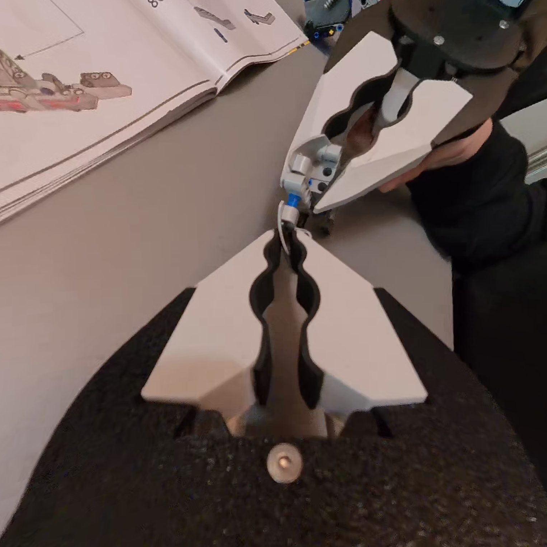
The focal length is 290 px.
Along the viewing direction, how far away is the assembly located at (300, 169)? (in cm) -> 13.2 cm
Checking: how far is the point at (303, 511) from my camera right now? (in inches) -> 1.8 in
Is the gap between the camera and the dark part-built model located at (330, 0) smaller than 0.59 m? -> Yep
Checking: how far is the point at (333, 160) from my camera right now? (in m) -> 0.136 m
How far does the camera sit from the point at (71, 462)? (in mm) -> 57 mm
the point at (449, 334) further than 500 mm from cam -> Nope
